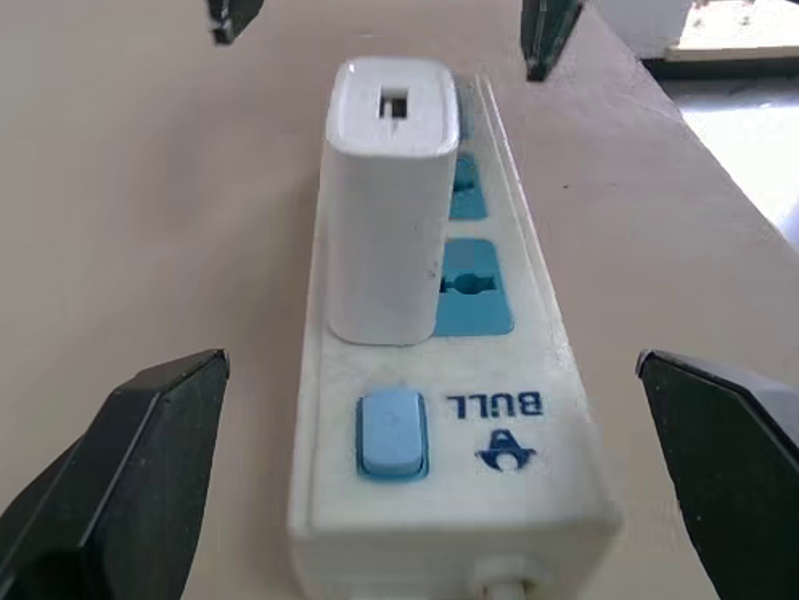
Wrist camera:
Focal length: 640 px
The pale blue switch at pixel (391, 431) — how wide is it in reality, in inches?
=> 0.5 inches.
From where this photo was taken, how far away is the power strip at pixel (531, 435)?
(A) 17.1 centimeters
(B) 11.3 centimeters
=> (B) 11.3 centimeters
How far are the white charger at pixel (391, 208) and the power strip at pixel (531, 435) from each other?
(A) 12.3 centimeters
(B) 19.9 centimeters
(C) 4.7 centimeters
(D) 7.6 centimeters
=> (C) 4.7 centimeters
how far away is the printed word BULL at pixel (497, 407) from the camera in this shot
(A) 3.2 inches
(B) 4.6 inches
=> (B) 4.6 inches
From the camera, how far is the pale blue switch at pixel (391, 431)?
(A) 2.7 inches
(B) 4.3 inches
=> (B) 4.3 inches
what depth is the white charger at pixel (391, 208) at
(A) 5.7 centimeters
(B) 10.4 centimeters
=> (B) 10.4 centimeters
